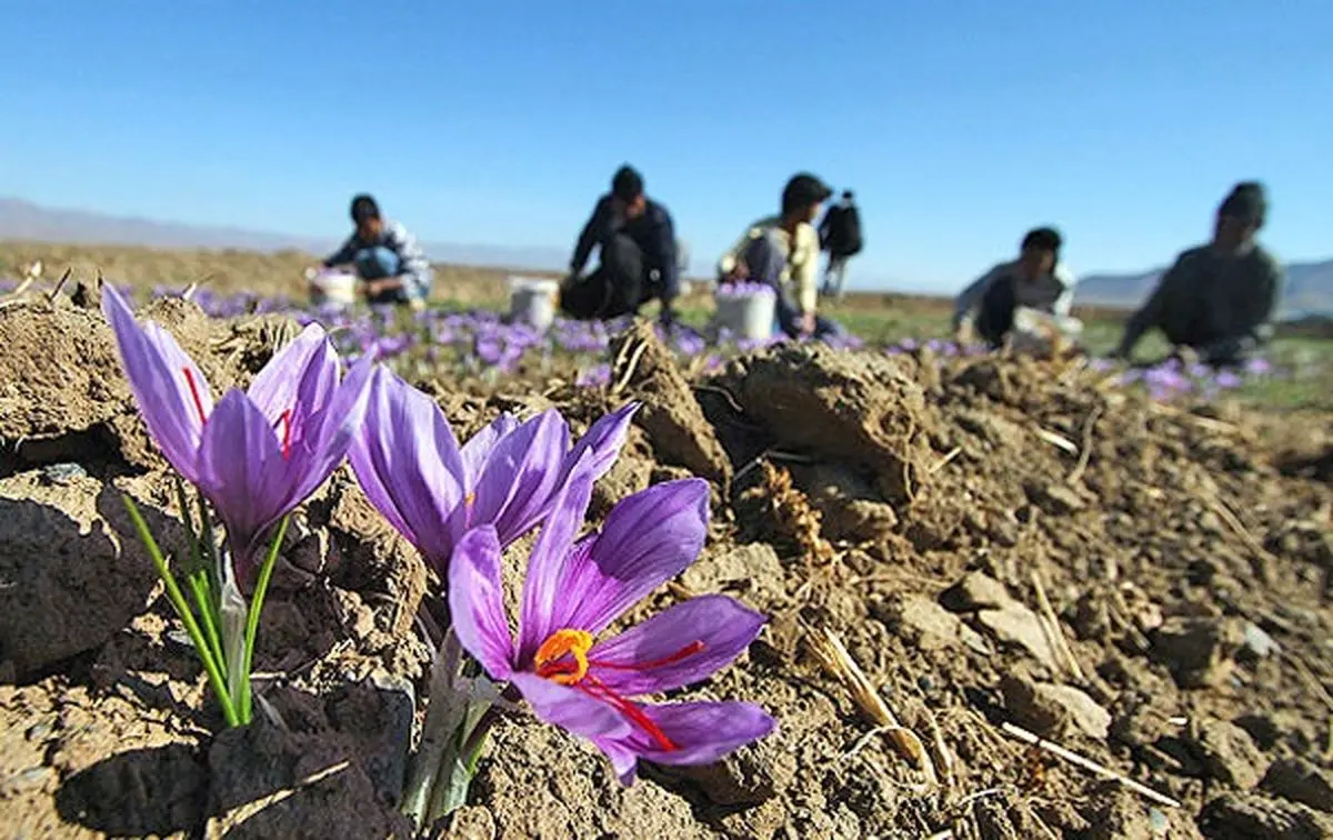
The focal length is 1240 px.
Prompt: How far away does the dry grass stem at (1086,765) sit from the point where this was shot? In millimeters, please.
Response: 320

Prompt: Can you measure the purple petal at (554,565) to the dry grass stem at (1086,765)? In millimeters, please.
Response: 175

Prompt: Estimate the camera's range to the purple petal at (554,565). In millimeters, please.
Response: 220

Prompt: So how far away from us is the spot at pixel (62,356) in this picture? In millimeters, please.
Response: 268

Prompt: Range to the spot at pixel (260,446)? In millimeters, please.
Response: 205

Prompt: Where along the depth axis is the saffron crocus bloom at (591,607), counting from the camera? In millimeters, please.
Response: 228

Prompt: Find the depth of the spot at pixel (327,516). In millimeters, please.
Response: 271

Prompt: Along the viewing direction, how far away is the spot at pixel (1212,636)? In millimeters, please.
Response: 409

